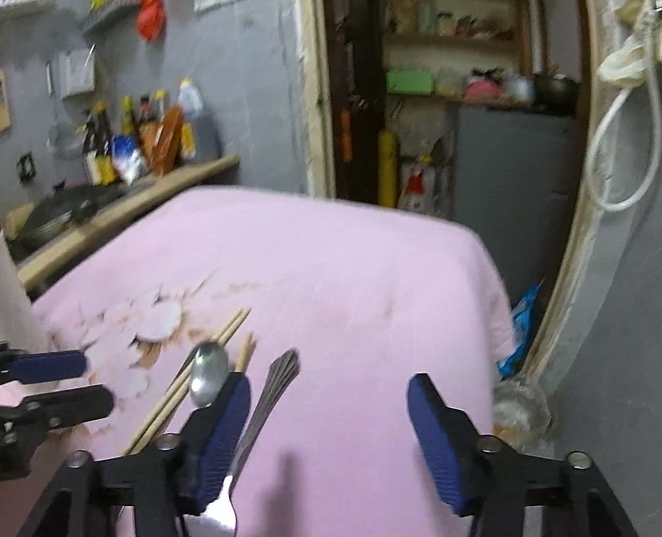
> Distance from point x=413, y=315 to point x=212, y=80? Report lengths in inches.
33.9 inches.
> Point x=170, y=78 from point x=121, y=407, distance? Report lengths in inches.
38.4 inches.
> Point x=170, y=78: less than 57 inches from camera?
Yep.
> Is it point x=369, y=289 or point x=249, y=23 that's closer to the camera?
Point x=369, y=289.
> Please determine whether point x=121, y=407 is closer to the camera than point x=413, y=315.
Yep.
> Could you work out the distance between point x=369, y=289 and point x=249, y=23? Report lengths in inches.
31.2 inches.
